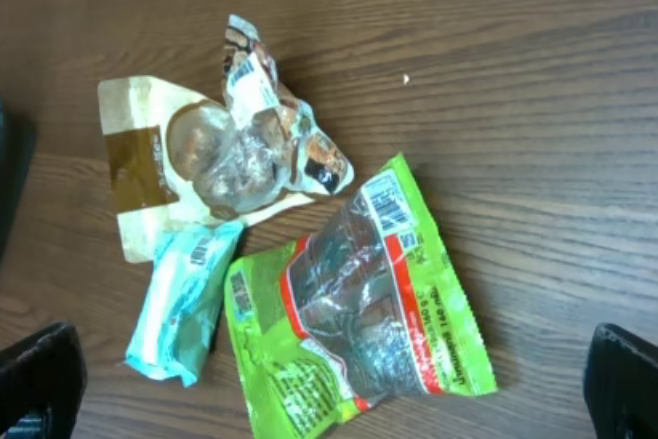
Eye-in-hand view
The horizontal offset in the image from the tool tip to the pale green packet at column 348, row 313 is 0.9 cm to the right.
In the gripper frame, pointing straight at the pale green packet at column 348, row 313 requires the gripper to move down.
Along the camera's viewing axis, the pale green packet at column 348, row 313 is 31.1 cm out.
